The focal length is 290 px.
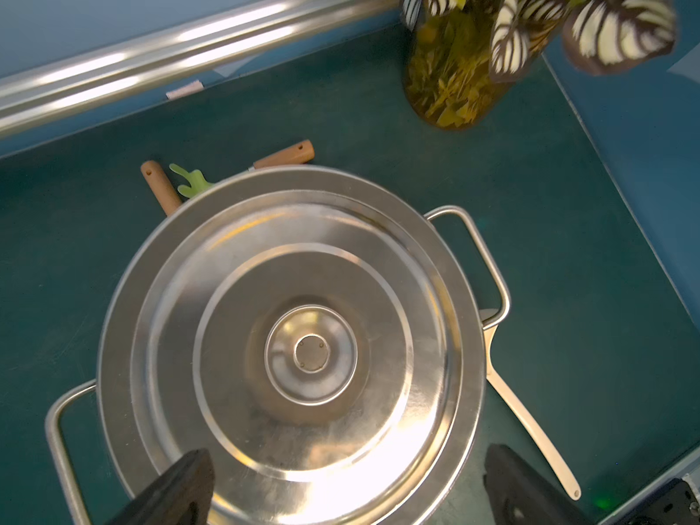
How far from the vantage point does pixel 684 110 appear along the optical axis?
39.2 centimetres

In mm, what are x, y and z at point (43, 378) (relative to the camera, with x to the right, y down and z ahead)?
(-348, 123, 328)

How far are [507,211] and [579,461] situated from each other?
0.33m

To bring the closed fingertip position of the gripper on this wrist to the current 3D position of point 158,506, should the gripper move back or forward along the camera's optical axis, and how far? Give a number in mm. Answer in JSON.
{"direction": "back", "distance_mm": 29}

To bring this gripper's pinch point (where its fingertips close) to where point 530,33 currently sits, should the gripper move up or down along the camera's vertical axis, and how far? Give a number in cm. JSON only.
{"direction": "up", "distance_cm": 24.0}

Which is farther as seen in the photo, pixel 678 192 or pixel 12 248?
pixel 678 192

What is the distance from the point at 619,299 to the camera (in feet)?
1.40

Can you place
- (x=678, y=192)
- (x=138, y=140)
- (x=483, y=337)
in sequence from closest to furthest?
(x=483, y=337)
(x=138, y=140)
(x=678, y=192)

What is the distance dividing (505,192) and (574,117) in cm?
17.8

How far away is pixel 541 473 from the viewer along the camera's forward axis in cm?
37.2

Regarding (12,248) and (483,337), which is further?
(12,248)

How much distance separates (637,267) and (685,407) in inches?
7.63

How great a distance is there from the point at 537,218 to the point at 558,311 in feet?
0.42

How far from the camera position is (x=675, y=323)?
1.408ft

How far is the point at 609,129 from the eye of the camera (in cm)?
46.4

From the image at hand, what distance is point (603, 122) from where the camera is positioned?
46.6 centimetres

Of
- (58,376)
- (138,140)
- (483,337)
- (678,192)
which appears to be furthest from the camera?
(678,192)

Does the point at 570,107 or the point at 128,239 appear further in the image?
the point at 570,107

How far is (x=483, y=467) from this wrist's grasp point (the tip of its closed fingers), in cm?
37.2

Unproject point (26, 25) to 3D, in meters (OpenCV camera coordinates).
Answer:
(-0.321, -0.221, 0.300)

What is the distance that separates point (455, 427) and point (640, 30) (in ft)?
0.93

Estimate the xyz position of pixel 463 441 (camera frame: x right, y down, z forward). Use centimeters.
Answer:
(8.3, 12.4, 21.1)

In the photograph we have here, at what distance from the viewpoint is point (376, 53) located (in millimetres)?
446

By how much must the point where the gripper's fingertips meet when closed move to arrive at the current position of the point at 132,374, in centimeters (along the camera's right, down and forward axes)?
(-14.4, 1.6, 9.8)

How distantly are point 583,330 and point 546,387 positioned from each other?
0.318 feet

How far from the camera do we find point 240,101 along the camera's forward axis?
411mm

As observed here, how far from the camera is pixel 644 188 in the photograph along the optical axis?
45.0cm
